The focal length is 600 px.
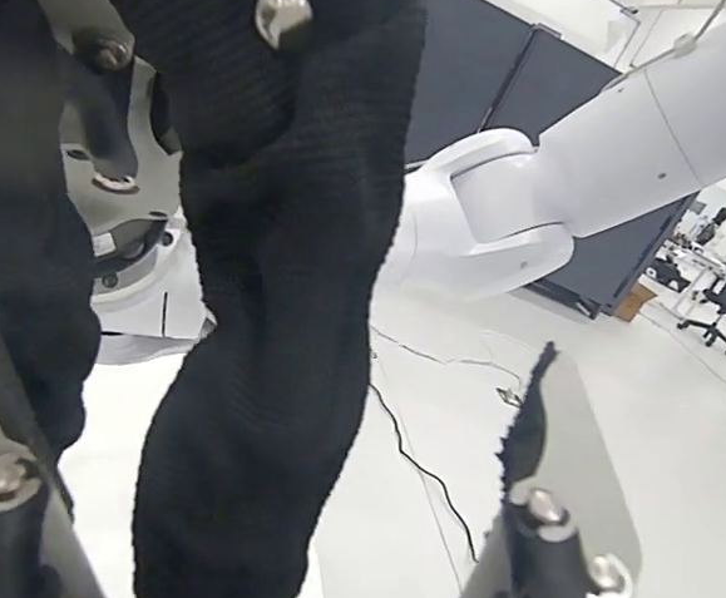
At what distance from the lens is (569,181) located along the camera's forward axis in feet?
1.449

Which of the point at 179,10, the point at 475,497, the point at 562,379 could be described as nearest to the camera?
the point at 179,10

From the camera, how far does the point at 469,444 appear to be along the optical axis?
83.63 inches

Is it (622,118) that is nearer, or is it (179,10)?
(179,10)

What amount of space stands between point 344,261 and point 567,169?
406 mm

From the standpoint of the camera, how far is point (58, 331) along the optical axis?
4.01 inches

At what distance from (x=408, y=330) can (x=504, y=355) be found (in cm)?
59.0

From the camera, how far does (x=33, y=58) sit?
89 millimetres

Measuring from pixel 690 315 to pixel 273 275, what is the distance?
6510mm

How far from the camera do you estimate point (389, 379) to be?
232.3 centimetres

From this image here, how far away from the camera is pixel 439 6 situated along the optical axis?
3537mm

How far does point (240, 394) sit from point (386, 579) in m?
1.428

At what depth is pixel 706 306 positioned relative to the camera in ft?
19.424

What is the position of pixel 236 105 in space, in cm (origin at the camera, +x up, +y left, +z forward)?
(2.1, 1.4, 6.5)

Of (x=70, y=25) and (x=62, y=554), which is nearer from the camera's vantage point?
(x=62, y=554)

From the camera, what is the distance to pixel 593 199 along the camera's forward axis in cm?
43.9

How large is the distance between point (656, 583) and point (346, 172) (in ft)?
7.526

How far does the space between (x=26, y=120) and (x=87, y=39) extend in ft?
0.075

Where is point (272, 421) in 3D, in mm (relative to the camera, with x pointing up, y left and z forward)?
(-16, 11, 75)

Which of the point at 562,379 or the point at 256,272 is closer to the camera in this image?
the point at 256,272

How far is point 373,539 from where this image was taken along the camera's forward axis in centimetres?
145.5

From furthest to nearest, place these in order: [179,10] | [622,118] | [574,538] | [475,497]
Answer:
[475,497] → [622,118] → [574,538] → [179,10]

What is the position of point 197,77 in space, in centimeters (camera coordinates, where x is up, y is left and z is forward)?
(2.4, 1.8, 6.4)
